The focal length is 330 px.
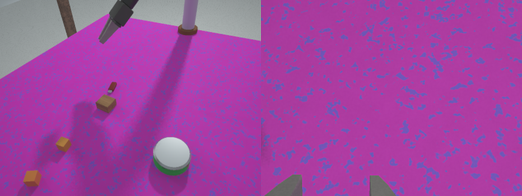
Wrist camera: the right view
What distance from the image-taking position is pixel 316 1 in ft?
1.392

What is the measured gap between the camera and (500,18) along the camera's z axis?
37.8 centimetres

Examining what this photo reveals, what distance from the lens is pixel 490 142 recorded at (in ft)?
0.968

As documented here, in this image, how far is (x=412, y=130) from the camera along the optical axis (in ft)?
1.009

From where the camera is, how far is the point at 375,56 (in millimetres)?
363

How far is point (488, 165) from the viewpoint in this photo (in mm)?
283

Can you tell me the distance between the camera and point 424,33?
37.5 cm

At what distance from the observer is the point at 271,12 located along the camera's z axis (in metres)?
0.420

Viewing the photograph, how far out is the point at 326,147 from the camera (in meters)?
0.304
